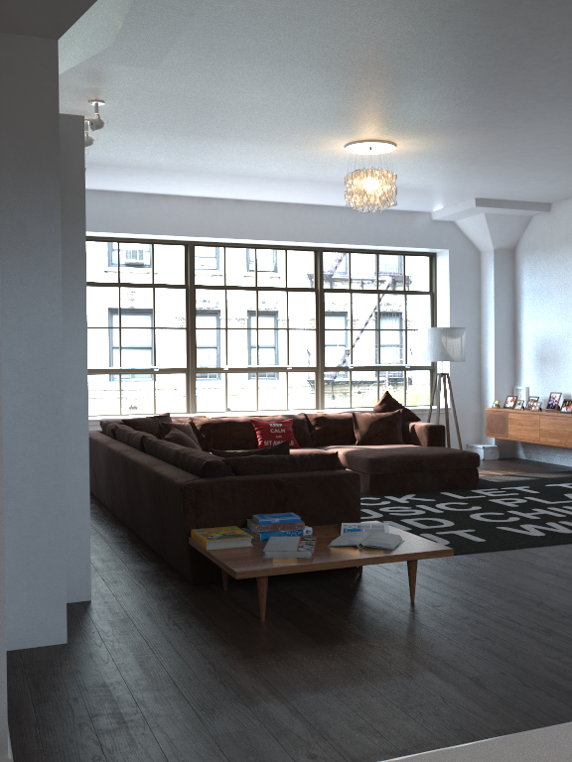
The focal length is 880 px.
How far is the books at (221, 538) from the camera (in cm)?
448.6
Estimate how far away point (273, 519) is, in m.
4.652
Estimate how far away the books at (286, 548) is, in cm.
426.8
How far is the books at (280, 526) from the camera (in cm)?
466.6
